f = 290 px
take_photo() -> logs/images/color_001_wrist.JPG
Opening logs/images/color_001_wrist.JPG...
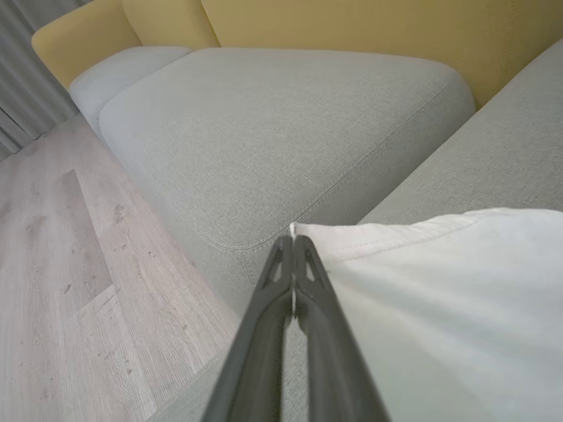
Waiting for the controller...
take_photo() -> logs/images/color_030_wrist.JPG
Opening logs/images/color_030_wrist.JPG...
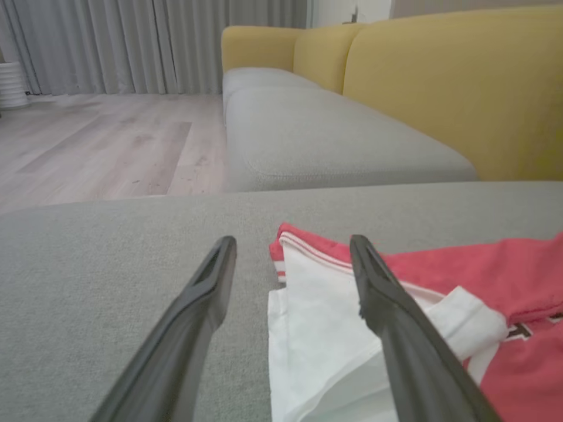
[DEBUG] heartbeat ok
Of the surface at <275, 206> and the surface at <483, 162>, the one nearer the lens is the surface at <275, 206>.
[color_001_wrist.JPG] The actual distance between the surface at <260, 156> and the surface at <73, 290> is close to 90.1 centimetres.
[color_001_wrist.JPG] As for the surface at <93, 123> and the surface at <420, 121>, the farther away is the surface at <93, 123>.
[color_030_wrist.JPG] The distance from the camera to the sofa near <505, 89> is 60.9 centimetres.
